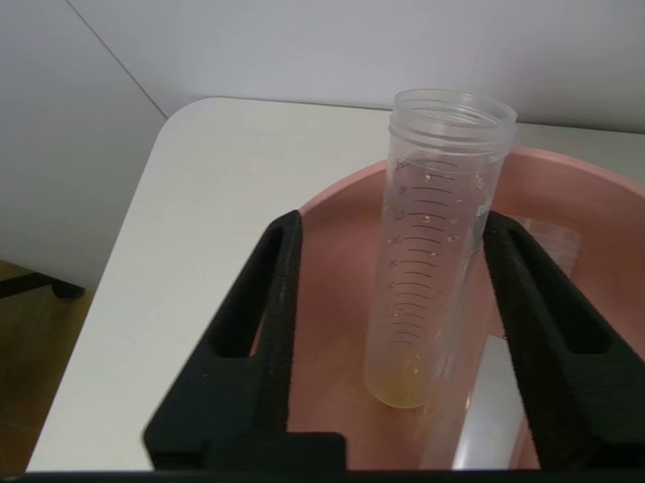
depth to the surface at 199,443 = 6.3cm
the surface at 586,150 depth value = 19.7cm
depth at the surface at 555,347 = 7.3cm
